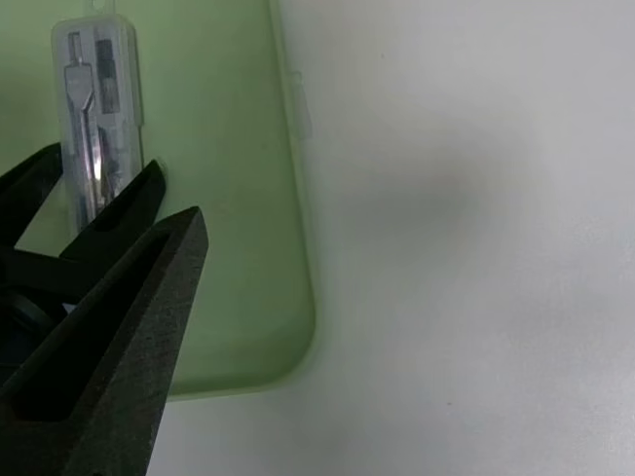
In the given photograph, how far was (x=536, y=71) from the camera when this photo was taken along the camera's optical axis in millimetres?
265

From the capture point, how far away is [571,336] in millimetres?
258

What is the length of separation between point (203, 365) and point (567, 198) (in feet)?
0.596

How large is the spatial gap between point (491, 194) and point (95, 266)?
0.162 m

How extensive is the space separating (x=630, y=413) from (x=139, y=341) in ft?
0.760

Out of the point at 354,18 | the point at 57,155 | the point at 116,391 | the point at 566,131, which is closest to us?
the point at 116,391

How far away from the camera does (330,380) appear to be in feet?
0.941

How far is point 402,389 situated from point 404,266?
0.055m

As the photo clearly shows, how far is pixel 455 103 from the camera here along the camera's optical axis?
0.898 ft

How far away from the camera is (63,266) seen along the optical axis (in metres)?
0.239

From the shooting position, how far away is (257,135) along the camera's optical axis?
296mm

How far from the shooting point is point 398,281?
27.9 centimetres

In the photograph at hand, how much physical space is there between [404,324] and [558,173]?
0.307ft

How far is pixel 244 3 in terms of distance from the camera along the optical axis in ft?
0.978

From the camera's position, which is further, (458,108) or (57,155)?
(57,155)

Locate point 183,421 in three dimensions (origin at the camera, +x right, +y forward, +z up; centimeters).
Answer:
(-6.2, 30.6, -8.7)

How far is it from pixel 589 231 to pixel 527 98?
63 millimetres

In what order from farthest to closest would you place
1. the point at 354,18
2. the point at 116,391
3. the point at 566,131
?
the point at 354,18
the point at 566,131
the point at 116,391

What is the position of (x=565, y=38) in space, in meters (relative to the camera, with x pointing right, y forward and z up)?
(0.106, 0.262, 0.085)

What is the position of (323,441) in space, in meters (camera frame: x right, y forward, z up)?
(0.003, 0.287, -0.093)

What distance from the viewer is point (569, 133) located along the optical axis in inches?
10.25

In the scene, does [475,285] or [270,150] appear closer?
[475,285]

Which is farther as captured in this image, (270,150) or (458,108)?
(270,150)
